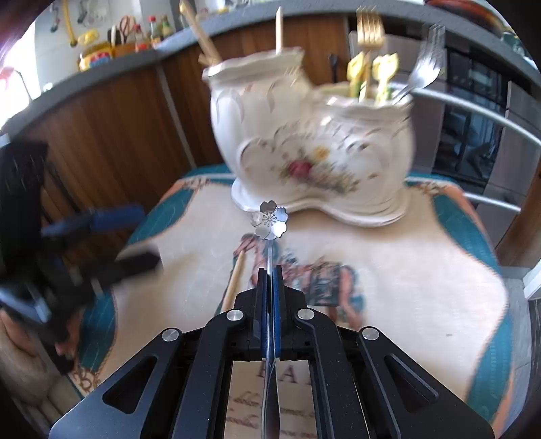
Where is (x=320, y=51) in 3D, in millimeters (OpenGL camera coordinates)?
(96, 330, -290)

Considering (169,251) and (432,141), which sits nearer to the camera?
(169,251)

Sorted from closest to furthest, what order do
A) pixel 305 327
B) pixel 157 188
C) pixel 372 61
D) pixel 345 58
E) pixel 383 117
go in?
pixel 305 327 < pixel 383 117 < pixel 372 61 < pixel 345 58 < pixel 157 188

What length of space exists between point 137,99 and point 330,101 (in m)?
0.503

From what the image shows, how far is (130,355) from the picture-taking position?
12.2 centimetres

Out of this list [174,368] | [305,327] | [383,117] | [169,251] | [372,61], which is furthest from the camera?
[169,251]

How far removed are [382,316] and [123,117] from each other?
1.894ft

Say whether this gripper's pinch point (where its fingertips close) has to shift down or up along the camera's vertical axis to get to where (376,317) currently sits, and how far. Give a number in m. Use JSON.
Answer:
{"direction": "down", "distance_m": 0.030}

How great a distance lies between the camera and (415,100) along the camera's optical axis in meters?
0.285

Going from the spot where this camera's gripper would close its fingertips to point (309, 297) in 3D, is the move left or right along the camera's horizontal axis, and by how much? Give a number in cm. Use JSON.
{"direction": "right", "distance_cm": 2.8}

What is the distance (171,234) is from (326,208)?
0.563ft

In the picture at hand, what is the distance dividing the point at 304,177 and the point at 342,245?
6.7cm

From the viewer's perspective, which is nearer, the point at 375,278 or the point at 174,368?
the point at 174,368

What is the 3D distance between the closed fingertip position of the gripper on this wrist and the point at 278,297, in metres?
0.038

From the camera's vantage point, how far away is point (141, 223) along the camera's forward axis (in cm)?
24.8

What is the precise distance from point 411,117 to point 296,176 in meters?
0.356

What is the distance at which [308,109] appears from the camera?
133 mm

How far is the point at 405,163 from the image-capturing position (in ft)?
0.427

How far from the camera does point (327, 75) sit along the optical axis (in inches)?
12.75

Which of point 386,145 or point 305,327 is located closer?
point 305,327

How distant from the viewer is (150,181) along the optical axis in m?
0.475

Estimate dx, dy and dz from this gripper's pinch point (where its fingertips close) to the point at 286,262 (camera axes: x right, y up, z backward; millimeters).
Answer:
(12, 3, -45)

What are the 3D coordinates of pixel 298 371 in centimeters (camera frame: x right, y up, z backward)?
(1.8, -9.6, -10.9)

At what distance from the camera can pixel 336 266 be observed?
161 millimetres

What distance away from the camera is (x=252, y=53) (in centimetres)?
32.9

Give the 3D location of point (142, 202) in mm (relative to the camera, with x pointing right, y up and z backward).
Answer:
(-329, 53, -461)

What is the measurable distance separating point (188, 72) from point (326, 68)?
0.337 metres
